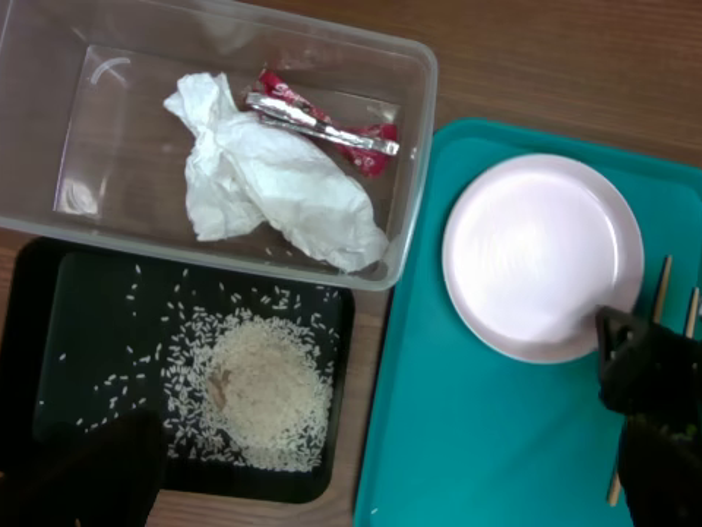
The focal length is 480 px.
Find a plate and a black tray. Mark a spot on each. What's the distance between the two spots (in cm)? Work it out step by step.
Plate: at (541, 243), depth ≈ 44.5 cm
Black tray: at (31, 368), depth ≈ 39.4 cm
Gap across the image ≈ 45.5 cm
Depth gap = 44.5 - 39.4 = 5.1 cm
Distance = √(gap across the image² + depth gap²) = √(45.5² + 5.1²) = 45.8 cm
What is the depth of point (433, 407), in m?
0.433
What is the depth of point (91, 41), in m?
0.409
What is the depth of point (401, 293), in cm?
42.9
